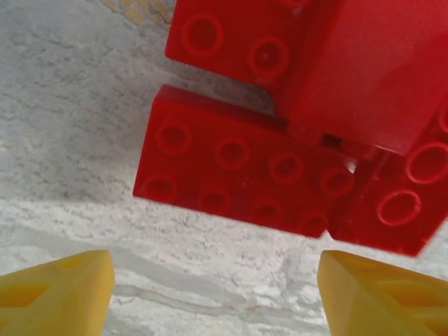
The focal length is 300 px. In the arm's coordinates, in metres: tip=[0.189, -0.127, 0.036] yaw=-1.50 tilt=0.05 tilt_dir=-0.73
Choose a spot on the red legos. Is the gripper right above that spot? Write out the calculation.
Red legos: pixel (245, 179)
Going straight down, the gripper lands at: (212, 218)
Offset right in the picture ≈ 0.009 m
Offset up in the picture ≈ 0.028 m
Picture right, in the arm's axes = (cos(yaw), sin(yaw)) = (cos(-1.50), sin(-1.50)) = (0.071, -0.997)
Picture up, in the arm's axes = (-sin(yaw), cos(yaw)) = (0.997, 0.071)
Move = offset right × picture right + offset up × picture up = 0.009 × (0.071, -0.997) + 0.028 × (0.997, 0.071) = (0.029, -0.007) m
New position = tip + move = (0.189, -0.127) + (0.029, -0.007) = (0.218, -0.134) m
Distance to move = √(0.029² + (-0.007)²) = 0.030 m
Lined up (within 0.02 m)? 0.030 ≥ 0.02, so no
